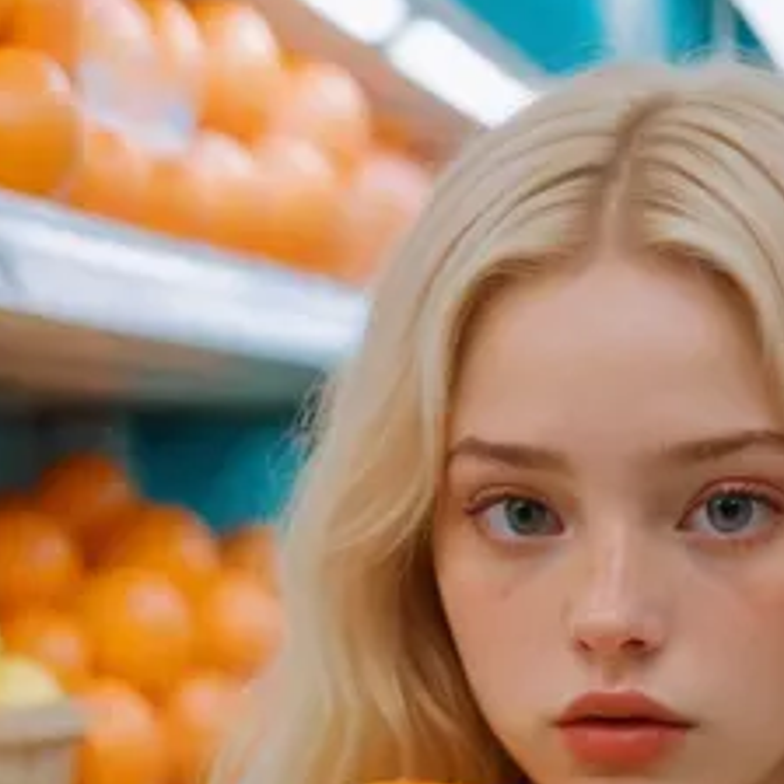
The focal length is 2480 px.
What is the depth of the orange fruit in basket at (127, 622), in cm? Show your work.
Opposite edges: (148, 568), (148, 696)
Physical size: about 14.2 cm
Apparent size = 696 - 568 = 128 px
Distance from the camera = focal length * physical size / apparent size = 2480 * 14.2 / 128 = 275.1 cm
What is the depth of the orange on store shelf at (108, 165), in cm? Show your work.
Opposite edges: (116, 130), (96, 215)
Physical size: about 8.9 cm
Apparent size = sqrt((116 - 96)^2 + (215 - 130)^2) = 87 px
Distance from the camera = focal length * physical size / apparent size = 2480 * 8.9 / 87 = 253.7 cm
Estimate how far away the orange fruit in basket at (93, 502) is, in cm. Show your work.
Opposite edges: (51, 515), (122, 464)
Physical size: about 10.8 cm
Apparent size = sqrt((122 - 51)^2 + (515 - 464)^2) = 87 px
Distance from the camera = focal length * physical size / apparent size = 2480 * 10.8 / 87 = 307.9 cm
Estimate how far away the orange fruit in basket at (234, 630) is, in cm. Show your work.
Opposite edges: (239, 569), (239, 678)
Physical size: about 12.8 cm
Apparent size = 678 - 569 = 109 px
Distance from the camera = focal length * physical size / apparent size = 2480 * 12.8 / 109 = 291.2 cm
